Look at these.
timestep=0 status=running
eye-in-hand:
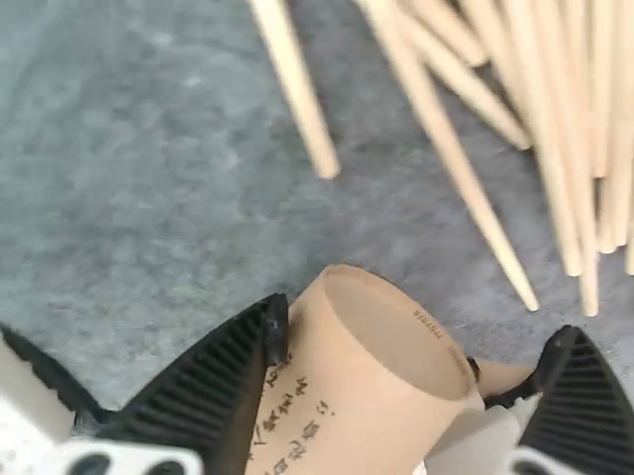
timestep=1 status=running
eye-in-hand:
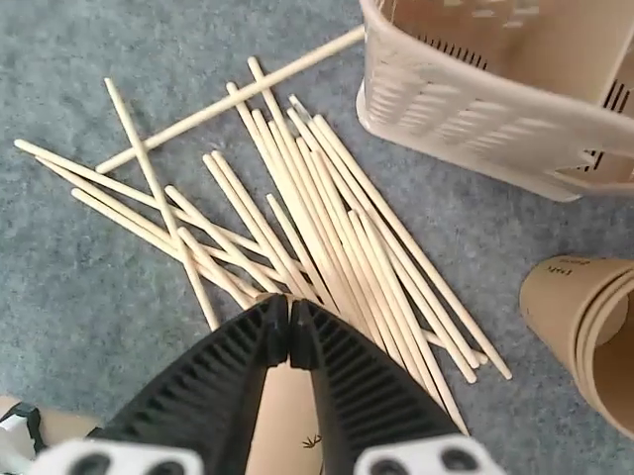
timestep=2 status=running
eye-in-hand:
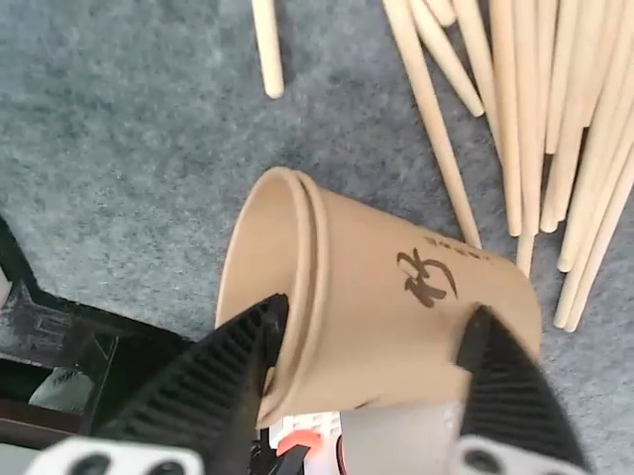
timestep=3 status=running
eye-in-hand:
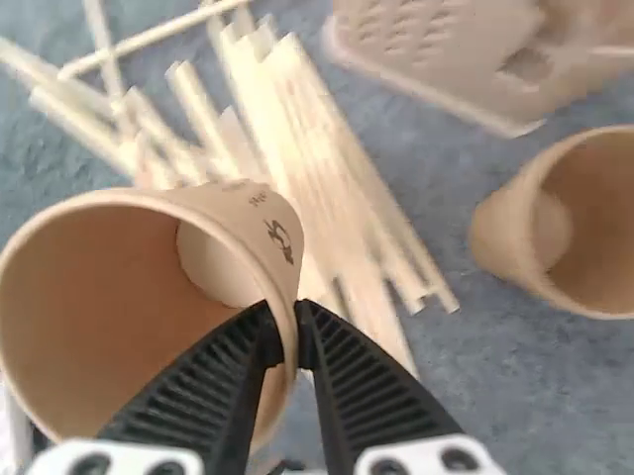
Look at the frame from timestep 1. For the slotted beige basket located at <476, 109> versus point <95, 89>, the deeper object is point <95, 89>.
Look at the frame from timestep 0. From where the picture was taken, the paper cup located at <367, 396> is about 4 inches away.
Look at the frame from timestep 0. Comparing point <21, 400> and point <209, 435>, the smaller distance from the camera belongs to point <209, 435>.
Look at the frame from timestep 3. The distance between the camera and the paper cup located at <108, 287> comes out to 6 inches.
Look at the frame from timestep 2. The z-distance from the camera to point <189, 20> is 5 inches.
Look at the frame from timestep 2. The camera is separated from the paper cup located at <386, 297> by 5 inches.
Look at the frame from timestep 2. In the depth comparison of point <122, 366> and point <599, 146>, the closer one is point <599, 146>.
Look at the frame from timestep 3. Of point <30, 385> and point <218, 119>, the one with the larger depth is point <218, 119>.
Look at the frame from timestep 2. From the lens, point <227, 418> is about 3 inches away.
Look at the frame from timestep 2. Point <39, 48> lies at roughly 5 inches from the camera.
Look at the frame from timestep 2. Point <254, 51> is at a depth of 5 inches.
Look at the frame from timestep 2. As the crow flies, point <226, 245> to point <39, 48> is 3 inches.
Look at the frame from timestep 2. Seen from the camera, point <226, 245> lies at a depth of 7 inches.
